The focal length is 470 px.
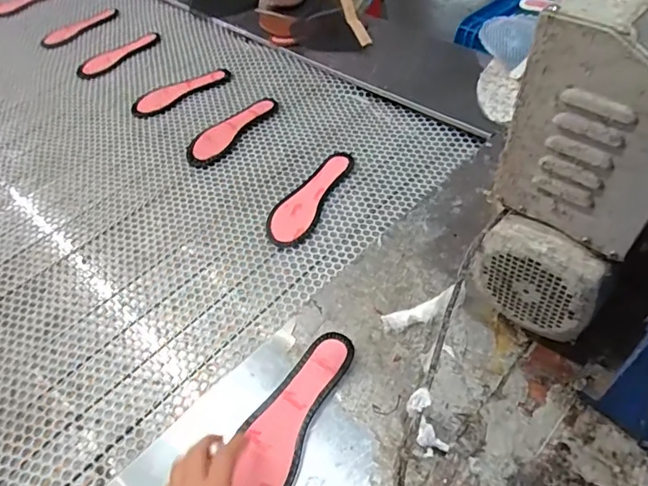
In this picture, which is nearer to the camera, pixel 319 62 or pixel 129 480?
pixel 129 480

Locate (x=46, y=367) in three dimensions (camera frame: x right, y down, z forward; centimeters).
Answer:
(-38.8, 17.5, 65.8)

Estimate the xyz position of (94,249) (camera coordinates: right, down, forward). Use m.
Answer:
(-0.387, 0.011, 0.792)

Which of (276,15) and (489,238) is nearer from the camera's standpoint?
(489,238)

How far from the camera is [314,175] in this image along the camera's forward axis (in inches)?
33.75

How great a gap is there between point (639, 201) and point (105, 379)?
2.150 ft

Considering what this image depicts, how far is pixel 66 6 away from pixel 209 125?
79.7 cm

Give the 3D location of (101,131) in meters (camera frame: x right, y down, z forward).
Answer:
(-0.465, -0.233, 0.984)

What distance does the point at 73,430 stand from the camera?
600 mm

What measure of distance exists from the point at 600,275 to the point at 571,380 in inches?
5.93

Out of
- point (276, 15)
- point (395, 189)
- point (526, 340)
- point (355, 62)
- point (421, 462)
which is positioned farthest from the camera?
point (276, 15)

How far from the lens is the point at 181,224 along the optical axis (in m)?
0.81

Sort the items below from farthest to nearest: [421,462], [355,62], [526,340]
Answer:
[355,62] → [526,340] → [421,462]

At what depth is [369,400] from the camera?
0.56 metres

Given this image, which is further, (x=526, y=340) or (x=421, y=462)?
(x=526, y=340)

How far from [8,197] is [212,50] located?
0.57 meters

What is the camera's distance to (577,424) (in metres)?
0.51

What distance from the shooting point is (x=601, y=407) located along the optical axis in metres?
0.52

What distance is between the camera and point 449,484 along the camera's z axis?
471 millimetres

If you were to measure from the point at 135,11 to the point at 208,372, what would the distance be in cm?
113.8

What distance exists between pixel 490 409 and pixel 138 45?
46.02 inches

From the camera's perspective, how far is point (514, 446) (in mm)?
492

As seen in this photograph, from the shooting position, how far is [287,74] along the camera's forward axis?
3.493 feet
